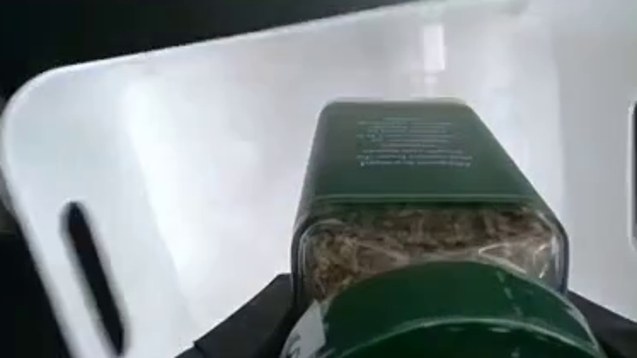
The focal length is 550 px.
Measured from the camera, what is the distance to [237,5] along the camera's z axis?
8.86 inches

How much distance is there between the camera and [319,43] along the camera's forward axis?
0.224m

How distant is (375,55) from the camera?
226 mm

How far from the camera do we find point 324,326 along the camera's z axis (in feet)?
0.224

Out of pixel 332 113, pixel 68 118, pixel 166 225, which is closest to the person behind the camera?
pixel 332 113

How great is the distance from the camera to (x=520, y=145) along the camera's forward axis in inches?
9.28

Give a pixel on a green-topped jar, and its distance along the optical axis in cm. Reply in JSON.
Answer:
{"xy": [433, 265], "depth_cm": 7.2}

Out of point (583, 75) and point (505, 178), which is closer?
point (505, 178)

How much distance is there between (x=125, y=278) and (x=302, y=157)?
84 millimetres

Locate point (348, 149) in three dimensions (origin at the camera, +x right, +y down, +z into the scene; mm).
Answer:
(6, -6, 113)

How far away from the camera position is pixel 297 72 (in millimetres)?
229

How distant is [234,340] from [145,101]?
17.1 centimetres

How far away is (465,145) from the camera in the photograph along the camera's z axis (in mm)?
112

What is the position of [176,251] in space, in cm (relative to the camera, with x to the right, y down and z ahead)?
(-6.2, 3.2, 24.8)

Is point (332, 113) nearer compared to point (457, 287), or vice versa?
point (457, 287)

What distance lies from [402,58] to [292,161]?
0.206ft

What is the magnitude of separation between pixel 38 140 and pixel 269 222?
10.2cm

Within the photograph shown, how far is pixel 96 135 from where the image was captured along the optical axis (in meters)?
0.207
